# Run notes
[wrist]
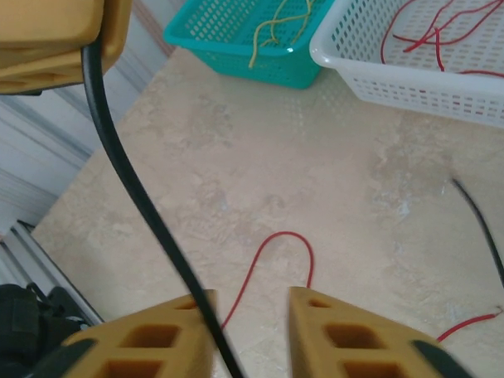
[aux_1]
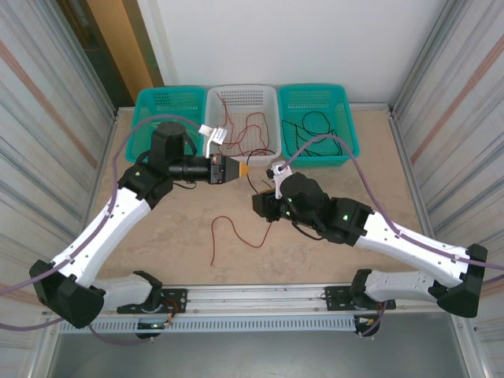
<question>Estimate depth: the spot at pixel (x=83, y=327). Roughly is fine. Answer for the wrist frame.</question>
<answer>43 cm.</answer>
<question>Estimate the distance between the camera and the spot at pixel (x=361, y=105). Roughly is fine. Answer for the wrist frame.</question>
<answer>43 cm.</answer>
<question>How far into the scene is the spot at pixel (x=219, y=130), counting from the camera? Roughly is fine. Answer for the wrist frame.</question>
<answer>51 cm.</answer>
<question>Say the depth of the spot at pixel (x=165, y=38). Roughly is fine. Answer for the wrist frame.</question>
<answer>50 cm.</answer>
